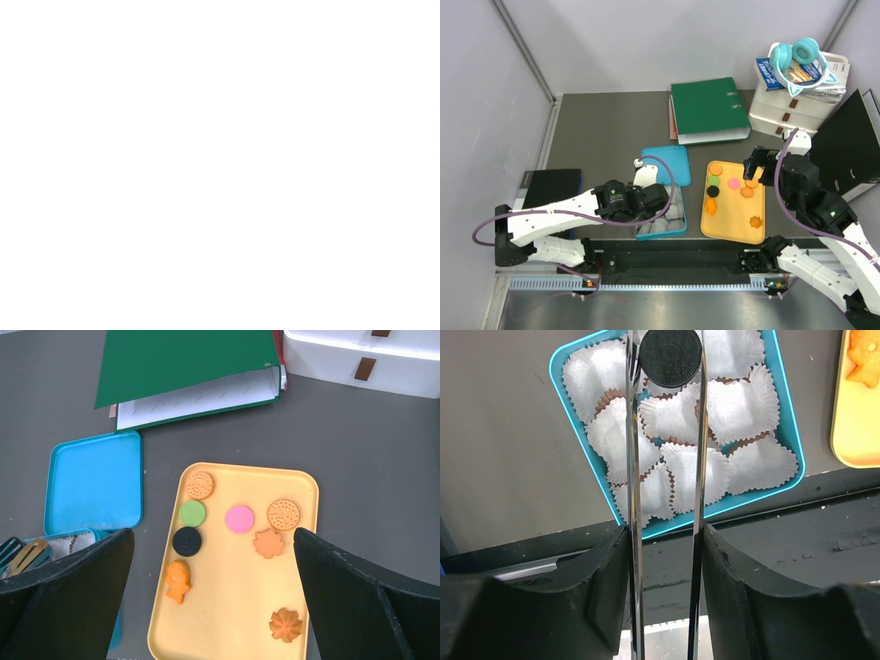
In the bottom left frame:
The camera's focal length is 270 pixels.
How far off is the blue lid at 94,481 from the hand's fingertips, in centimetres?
41.3

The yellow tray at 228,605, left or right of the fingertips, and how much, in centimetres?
right by 1.5

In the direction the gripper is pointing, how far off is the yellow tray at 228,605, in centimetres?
5.1

